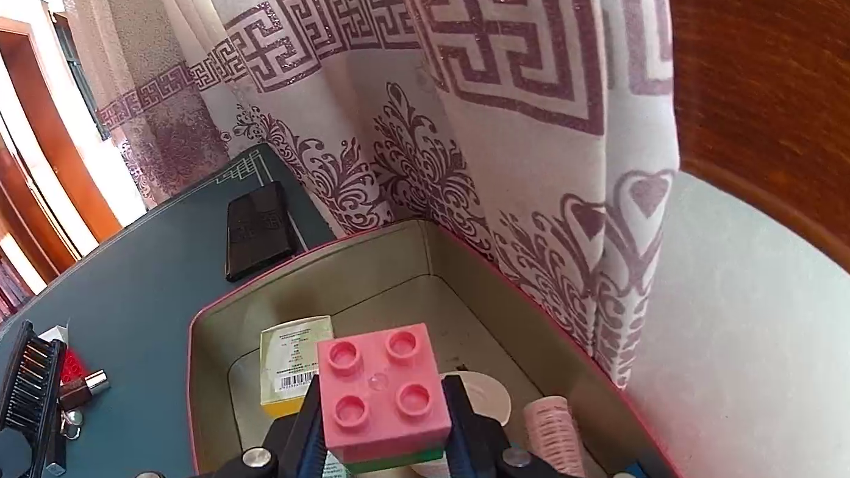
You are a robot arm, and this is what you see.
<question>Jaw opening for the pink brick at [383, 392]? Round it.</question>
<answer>about 3 centimeters</answer>
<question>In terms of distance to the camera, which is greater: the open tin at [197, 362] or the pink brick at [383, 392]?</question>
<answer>the open tin</answer>
